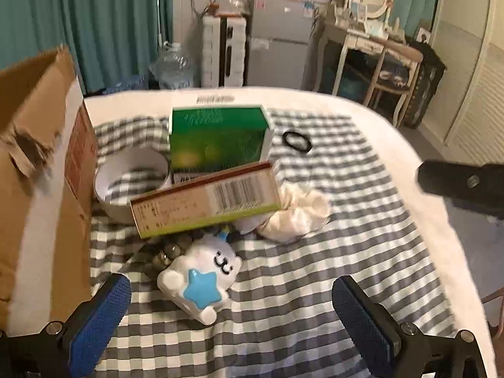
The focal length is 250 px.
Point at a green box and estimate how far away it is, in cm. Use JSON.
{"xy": [218, 135], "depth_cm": 19.3}
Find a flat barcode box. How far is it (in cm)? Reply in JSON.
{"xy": [205, 199], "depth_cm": 14.4}
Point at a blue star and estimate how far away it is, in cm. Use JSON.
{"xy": [200, 280], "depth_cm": 15.2}
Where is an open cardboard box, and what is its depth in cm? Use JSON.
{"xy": [22, 182], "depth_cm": 8.6}
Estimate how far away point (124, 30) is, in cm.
138.7
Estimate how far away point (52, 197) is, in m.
0.118
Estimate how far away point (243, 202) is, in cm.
13.9
